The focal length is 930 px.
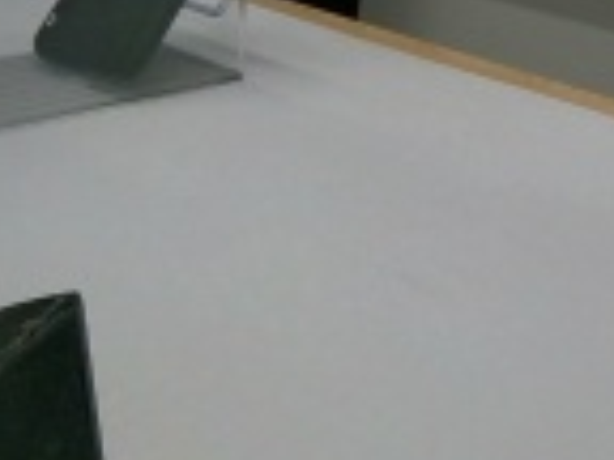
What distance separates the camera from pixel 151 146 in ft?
1.377

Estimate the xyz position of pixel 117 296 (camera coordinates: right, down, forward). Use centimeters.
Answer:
(-5.8, 2.1, 30.3)

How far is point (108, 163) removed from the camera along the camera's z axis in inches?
15.69

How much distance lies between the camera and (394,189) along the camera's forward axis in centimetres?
38.2

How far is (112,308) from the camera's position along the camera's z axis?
29.6cm

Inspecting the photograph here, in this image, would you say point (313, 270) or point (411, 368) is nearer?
point (411, 368)

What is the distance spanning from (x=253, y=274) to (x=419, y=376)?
0.077 meters

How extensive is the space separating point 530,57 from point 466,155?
1329 mm

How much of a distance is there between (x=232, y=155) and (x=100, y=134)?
0.063m

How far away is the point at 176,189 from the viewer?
379mm

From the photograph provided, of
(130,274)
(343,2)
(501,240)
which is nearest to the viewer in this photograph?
(130,274)

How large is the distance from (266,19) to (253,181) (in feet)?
0.917

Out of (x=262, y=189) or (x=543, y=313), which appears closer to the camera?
(x=543, y=313)

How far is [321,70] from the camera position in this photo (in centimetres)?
53.4

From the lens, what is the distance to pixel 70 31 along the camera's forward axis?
0.432 metres

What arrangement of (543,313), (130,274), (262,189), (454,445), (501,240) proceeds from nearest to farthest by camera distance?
1. (454,445)
2. (543,313)
3. (130,274)
4. (501,240)
5. (262,189)

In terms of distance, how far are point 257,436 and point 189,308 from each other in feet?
0.224

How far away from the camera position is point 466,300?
0.302 metres

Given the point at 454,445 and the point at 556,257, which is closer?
the point at 454,445

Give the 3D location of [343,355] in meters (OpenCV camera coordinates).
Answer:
(0.011, 0.037, 0.272)

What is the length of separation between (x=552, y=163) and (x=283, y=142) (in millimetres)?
122

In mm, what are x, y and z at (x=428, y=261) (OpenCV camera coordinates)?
(44, 11, 326)

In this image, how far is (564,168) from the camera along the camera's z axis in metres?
0.410
